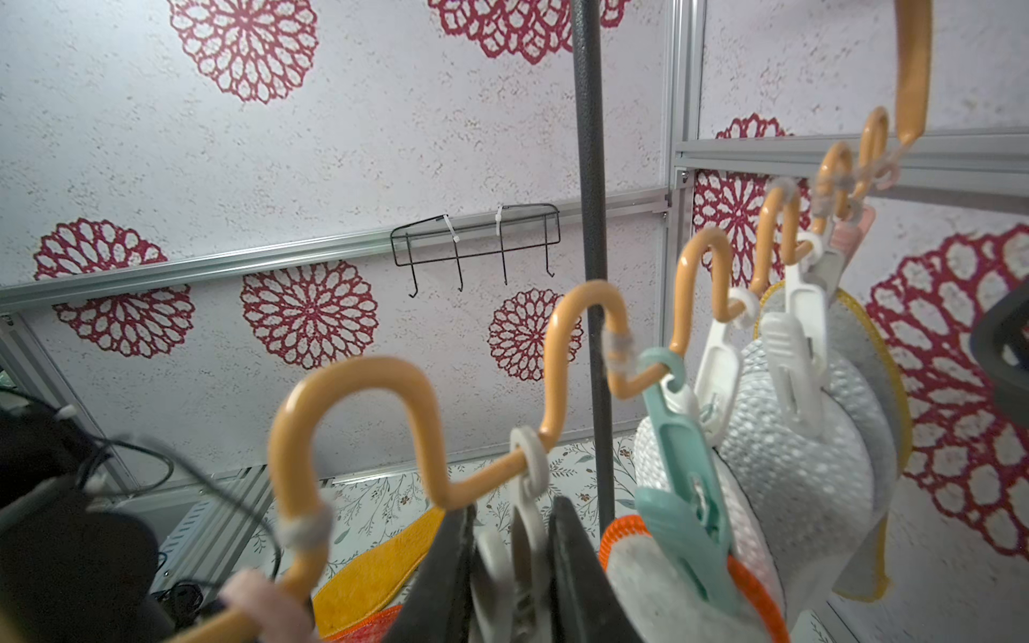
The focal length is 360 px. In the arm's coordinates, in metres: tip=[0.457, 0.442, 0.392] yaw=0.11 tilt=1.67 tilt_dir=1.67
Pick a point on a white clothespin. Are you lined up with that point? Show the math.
White clothespin: pixel (526, 535)
Where the gripper would land, going straight down: (512, 520)
Error right in the picture ≈ 0.004 m
Error up in the picture ≈ -0.010 m
Picture right, in the arm's axes = (cos(yaw), sin(yaw)) = (cos(0.11), sin(0.11)) = (0.994, 0.110)
Picture up, in the arm's axes = (-sin(yaw), cos(yaw)) = (-0.110, 0.994)
Move = error right · picture right + error up · picture up = 0.004 · (0.994, 0.110) + (-0.010) · (-0.110, 0.994) = (0.005, -0.010) m
Goal = tip + move = (0.457, 0.442) + (0.005, -0.010) = (0.462, 0.432) m
Length of the move = √(0.005² + (-0.010)²) = 0.011 m
Lined up (within 0.02 m)? 0.011 < 0.02, so yes
